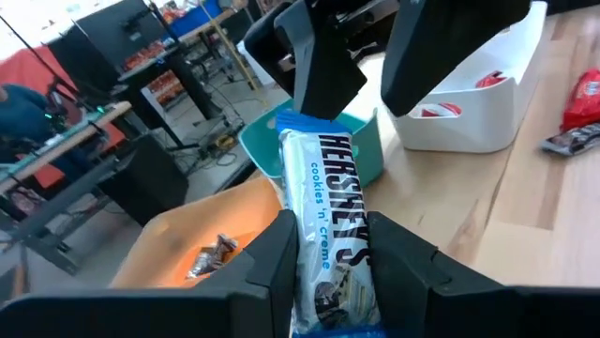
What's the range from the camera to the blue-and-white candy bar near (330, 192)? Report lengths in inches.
4.1 in
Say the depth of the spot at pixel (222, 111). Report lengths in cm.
379.4 cm
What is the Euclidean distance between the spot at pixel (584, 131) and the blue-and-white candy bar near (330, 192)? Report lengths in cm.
30.1 cm
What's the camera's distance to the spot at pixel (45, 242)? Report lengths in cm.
255.5 cm
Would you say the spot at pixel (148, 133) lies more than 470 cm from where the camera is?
no
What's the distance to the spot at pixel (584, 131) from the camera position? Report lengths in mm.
272 mm
